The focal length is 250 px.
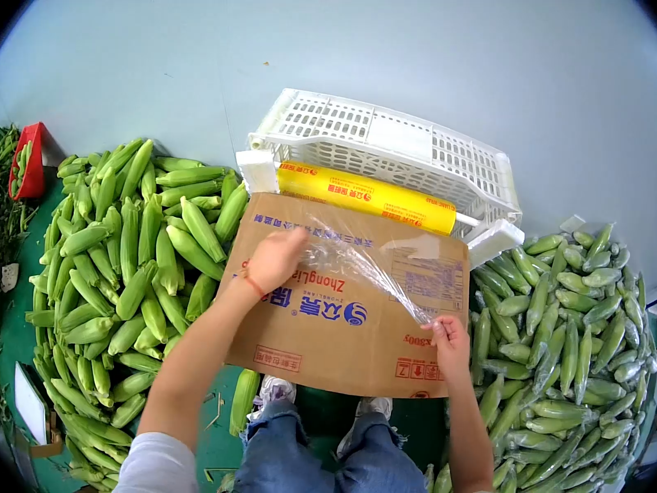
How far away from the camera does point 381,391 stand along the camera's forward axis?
1.207ft

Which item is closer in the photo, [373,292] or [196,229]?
[373,292]

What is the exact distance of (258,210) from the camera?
497 millimetres

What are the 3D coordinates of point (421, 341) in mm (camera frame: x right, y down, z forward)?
(168, 173, 419)

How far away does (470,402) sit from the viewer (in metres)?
0.306

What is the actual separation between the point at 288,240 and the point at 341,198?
0.681 feet

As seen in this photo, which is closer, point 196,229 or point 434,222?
point 434,222

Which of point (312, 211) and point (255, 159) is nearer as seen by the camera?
point (255, 159)

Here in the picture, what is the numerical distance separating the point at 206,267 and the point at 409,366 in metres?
0.541

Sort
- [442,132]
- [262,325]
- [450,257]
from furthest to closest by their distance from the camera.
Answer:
[450,257], [442,132], [262,325]

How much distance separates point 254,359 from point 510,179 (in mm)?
591

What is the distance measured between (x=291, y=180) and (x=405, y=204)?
255mm

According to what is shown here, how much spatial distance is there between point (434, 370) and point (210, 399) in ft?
1.923

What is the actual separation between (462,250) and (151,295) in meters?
0.761

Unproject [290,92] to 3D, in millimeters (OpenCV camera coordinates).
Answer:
(-81, -321, 454)

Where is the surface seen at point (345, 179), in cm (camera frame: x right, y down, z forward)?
(3.8, -14.5, 53.7)

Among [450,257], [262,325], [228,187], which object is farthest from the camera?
[228,187]

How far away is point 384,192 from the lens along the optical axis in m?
0.536

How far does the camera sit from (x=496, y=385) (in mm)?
519

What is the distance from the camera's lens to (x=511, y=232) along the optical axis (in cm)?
38.3

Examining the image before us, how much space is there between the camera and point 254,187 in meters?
0.493

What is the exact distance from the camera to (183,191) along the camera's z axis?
26.35 inches

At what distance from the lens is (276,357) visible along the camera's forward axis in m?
0.377
